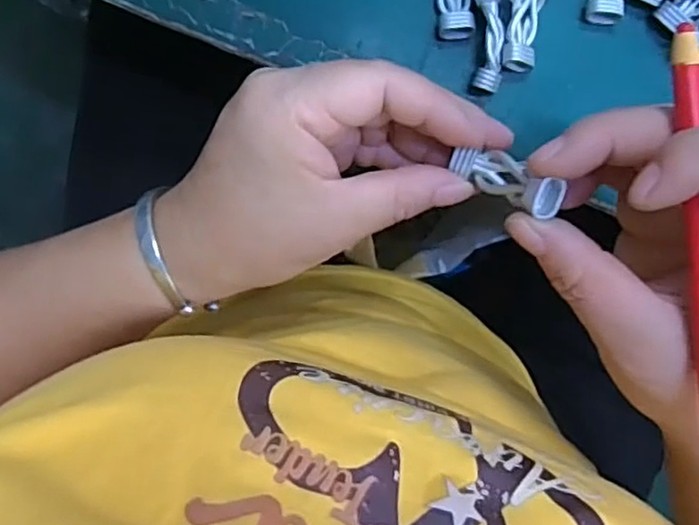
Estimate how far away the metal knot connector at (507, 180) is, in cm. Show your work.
Edge pixels: (452, 153), (562, 205)
Real span: about 4.2 cm
Apparent span = sqrt((562 - 452)^2 + (205 - 153)^2) = 122 px
Focal length: about 640 px
Distance from the camera = focal length * real span / apparent span = 640 * 4.2 / 122 = 22.0 cm
